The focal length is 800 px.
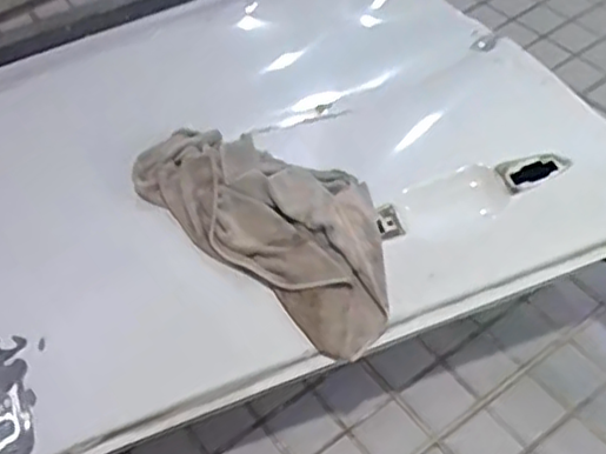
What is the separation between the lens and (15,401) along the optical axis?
89.2 centimetres

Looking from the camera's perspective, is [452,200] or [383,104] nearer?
[452,200]

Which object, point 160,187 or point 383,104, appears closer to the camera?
point 160,187

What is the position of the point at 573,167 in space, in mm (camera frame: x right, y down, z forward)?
(326, -72, 953)

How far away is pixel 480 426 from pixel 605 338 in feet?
0.719

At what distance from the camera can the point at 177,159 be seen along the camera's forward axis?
102.7cm

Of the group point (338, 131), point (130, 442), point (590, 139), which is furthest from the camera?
point (338, 131)

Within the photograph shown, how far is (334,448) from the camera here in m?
0.980

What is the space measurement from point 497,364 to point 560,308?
123 mm

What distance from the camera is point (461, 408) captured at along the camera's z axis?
99.4 centimetres

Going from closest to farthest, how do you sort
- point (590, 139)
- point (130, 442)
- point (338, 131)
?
point (130, 442) → point (590, 139) → point (338, 131)

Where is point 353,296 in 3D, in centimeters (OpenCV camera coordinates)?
(5.6, 7.8, 88.2)

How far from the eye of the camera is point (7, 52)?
1.459 m

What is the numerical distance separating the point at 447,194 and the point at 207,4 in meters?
0.666

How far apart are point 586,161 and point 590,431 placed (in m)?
0.328

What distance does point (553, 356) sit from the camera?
1.038 meters

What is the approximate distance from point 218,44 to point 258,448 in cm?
79.6

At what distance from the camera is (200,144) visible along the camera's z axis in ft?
3.417

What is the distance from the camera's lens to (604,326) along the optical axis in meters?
1.060

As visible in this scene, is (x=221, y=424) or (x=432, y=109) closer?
(x=221, y=424)

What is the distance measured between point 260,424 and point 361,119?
0.439 meters

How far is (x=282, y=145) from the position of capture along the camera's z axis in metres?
1.062

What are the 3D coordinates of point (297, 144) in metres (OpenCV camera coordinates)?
(-0.008, -0.112, 1.077)
